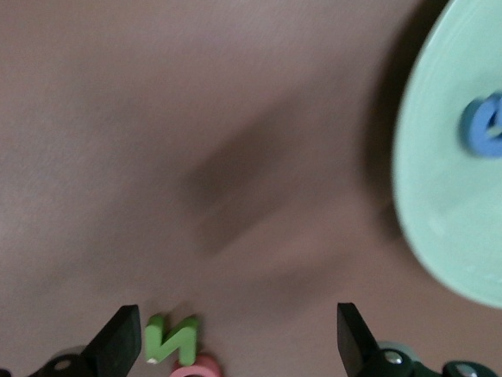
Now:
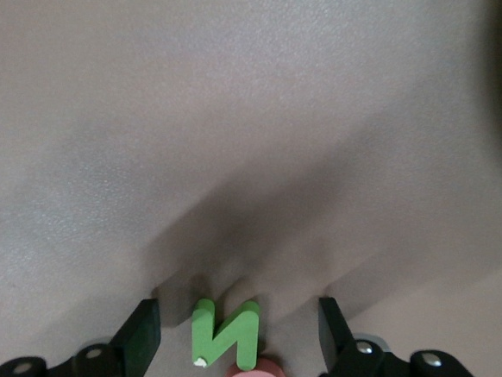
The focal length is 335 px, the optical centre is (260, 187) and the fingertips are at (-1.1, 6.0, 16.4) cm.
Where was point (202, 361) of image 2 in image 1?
[153, 360]
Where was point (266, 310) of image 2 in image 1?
[203, 323]
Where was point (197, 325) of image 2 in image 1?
[149, 336]
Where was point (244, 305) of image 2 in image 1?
[185, 322]
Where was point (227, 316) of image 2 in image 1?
[171, 328]
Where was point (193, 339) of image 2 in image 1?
[146, 345]
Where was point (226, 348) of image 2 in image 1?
[171, 351]
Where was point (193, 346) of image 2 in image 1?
[146, 350]
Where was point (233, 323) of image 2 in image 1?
[176, 335]
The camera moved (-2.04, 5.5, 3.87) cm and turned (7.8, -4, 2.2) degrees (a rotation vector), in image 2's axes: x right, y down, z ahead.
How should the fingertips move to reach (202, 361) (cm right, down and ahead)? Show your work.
Match in image 1: (153, 360)
Lens distortion: small
Without the rotation = (153, 360) rotated by (-7.8, 4, -2.2) degrees = (178, 422)
Disparity in y = 422 - 361 = 61 px
Pixels from centre = 422 - 187 = 235 px
Depth = (focal length × move down - pixels from centre × move ahead) / disparity = (335 × 5.5 - 235 × 3.87) / 61 = (1842.5 - 909.45) / 61 = 933.05 / 61 = 15.3 cm
Right of the camera = (x - centre x) × depth / focal length = (202 - 260) × 15.3 / 335 = -2.6 cm
Down from the camera = (y - centre y) × depth / focal length = (361 - 187) × 15.3 / 335 = 7.9 cm
From the fingertips = (right, down, depth) - fingertips = (-2.6, 7.9, 15.3) - (-1.1, 6.0, 16.4) = (-1.5, 1.9, -1.1) cm
Would closing now pinch that exact spot? no
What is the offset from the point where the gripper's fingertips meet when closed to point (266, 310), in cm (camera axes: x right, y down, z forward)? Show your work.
Match in image 1: (203, 323)
Lens distortion: small
Without the rotation = (203, 323) rotated by (-7.8, 4, -2.2) degrees = (230, 380)
Disparity in y = 380 - 310 = 70 px
Pixels from centre = 380 - 187 = 193 px
Depth = (focal length × move down - pixels from centre × move ahead) / disparity = (335 × 5.5 - 193 × 3.87) / 70 = (1842.5 - 746.91) / 70 = 1095.59 / 70 = 15.7 cm
Right of the camera = (x - centre x) × depth / focal length = (266 - 260) × 15.7 / 335 = 0.3 cm
Down from the camera = (y - centre y) × depth / focal length = (310 - 187) × 15.7 / 335 = 5.8 cm
From the fingertips = (right, down, depth) - fingertips = (0.3, 5.8, 15.7) - (-1.1, 6.0, 16.4) = (1.4, -0.2, -0.7) cm
Would closing now pinch that exact spot? yes
